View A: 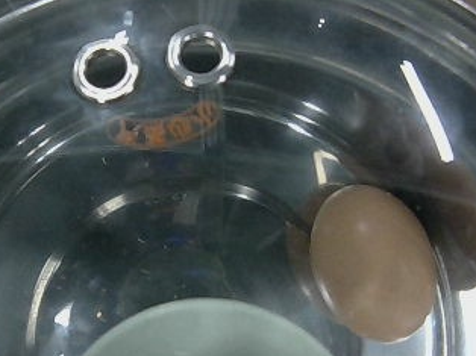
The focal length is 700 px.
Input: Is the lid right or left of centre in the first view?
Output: left
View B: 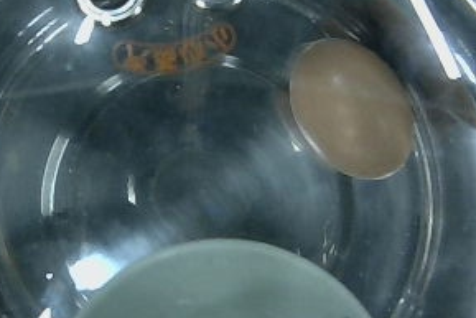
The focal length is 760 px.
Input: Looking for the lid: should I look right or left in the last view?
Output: left
